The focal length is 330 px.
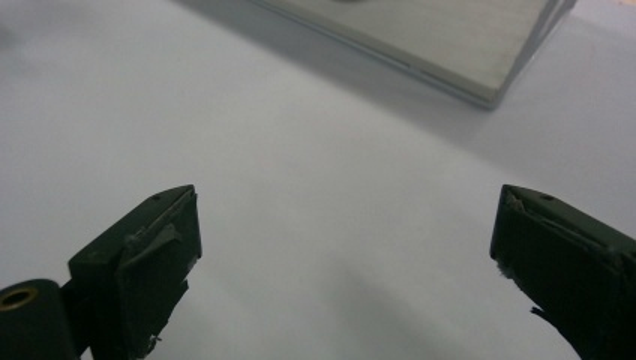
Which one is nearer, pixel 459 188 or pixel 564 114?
pixel 459 188

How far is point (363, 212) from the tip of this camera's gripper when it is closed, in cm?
6.6

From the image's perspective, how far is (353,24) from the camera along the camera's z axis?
25.0 cm

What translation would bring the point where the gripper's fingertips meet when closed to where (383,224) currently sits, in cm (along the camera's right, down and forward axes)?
(2.6, 1.7, 5.8)

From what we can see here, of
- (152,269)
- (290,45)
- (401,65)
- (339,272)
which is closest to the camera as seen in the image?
(152,269)

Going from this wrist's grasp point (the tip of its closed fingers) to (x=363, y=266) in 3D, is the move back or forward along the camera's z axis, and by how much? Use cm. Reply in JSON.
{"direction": "forward", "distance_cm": 4.6}

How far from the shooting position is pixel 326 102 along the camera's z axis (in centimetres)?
22.3

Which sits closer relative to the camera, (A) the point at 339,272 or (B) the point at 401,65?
(A) the point at 339,272

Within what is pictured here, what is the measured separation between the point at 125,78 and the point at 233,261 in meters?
0.179

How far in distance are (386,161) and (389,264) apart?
0.063m

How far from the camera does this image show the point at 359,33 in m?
0.245

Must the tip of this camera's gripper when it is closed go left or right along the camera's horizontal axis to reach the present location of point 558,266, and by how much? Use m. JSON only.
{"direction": "right", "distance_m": 0.044}

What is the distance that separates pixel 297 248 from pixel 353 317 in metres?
0.042

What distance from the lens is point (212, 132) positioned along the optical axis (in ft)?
0.693

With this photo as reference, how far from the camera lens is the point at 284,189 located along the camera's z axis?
18.5 cm

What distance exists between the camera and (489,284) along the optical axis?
0.152m

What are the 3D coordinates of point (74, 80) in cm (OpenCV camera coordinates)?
(-18.5, -7.6, 24.6)

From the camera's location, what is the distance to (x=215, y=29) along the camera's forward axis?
280 mm

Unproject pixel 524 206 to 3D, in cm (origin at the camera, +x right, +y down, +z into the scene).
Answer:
(5.1, 0.7, 8.0)

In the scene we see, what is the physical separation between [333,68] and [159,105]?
5.03 inches

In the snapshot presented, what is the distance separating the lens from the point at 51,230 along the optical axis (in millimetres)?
174

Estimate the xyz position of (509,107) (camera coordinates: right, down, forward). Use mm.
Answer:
(128, -48, 216)

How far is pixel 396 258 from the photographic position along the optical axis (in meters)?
0.160

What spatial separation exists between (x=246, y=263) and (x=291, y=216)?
3.3 centimetres

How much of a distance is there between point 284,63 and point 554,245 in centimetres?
22.0

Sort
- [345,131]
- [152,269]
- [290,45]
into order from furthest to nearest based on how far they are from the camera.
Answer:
[290,45] > [345,131] > [152,269]

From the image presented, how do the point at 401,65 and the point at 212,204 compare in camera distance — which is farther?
the point at 401,65
